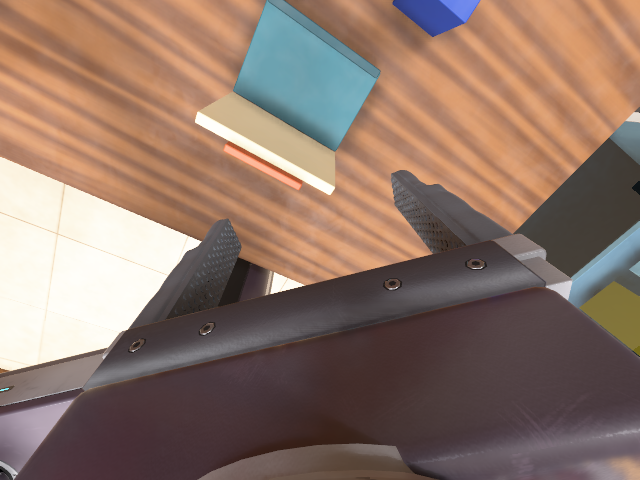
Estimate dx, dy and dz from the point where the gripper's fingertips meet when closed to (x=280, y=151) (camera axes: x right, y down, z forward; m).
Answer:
(-0.044, -0.091, 0.154)

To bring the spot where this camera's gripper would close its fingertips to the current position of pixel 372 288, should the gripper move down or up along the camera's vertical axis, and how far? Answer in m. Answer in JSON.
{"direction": "down", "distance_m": 0.031}

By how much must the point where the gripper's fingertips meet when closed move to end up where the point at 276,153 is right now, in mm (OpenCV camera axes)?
(-47, -86, 144)

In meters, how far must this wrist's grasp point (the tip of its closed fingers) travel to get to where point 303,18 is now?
0.330

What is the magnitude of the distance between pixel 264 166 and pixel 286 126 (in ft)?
0.416

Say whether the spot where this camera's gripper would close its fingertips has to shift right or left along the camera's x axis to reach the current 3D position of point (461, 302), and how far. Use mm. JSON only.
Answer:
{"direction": "right", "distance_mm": 36}

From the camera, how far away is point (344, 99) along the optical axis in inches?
16.31

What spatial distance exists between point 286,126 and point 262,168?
0.127m

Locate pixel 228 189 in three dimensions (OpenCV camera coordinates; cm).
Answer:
(-17.5, -9.7, 51.9)

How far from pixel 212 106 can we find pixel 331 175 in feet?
0.553

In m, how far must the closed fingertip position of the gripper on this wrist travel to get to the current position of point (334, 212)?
0.371

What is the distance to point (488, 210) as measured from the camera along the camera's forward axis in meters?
0.565

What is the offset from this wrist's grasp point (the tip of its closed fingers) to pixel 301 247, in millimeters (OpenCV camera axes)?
(-35, 35, 403)

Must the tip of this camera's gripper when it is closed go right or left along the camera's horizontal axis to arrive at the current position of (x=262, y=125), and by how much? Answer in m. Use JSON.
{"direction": "left", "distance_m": 0.073}

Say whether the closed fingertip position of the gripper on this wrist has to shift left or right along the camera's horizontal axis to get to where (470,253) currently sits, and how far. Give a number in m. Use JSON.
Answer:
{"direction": "right", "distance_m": 0.044}

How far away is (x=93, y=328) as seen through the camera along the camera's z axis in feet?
5.758

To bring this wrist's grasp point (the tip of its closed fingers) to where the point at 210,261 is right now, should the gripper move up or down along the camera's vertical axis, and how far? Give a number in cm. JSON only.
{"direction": "down", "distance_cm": 3.0}

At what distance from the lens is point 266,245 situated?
0.582 m

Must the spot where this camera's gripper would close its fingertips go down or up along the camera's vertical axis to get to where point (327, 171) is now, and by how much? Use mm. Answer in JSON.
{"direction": "up", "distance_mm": 75}

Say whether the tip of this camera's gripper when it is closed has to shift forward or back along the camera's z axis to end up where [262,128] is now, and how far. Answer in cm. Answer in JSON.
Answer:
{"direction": "forward", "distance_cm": 17.6}
